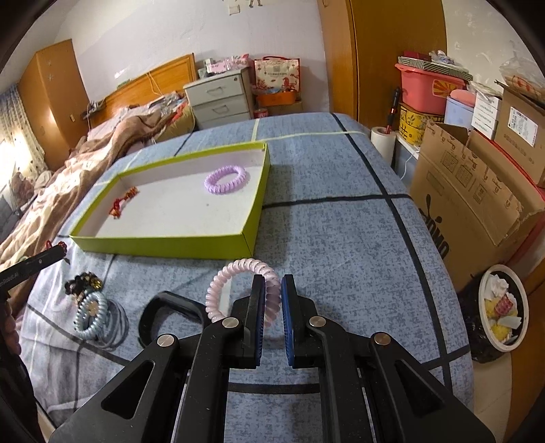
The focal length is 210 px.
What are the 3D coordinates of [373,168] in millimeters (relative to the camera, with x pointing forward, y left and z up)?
(228, -126, 74)

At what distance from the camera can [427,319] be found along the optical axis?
0.107 m

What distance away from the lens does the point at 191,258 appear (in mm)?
177

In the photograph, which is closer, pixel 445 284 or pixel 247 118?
pixel 445 284

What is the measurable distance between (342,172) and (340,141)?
0.089 m

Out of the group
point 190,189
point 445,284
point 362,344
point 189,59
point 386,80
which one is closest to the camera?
point 362,344

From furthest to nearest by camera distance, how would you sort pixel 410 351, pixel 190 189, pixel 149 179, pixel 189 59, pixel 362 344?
1. pixel 189 59
2. pixel 149 179
3. pixel 190 189
4. pixel 410 351
5. pixel 362 344

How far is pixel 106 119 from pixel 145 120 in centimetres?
112.3

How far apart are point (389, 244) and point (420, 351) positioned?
92 mm

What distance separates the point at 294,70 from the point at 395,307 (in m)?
1.652

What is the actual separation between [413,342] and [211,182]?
0.260 m

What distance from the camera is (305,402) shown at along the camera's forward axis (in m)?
0.091

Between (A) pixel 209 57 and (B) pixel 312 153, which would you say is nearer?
(B) pixel 312 153

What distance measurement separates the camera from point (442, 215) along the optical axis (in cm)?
46.3

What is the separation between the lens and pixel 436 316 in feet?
0.349

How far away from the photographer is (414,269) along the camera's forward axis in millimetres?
136

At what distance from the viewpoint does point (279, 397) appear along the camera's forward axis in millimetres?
96

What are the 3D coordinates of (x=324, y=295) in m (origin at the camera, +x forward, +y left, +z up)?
(0.138, -0.037, -0.047)

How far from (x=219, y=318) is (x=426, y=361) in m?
0.140

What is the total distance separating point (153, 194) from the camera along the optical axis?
0.882 ft

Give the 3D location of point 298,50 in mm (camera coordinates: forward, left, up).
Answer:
(1198, -217, 1410)

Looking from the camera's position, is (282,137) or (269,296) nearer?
(269,296)

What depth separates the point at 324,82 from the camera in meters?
1.388
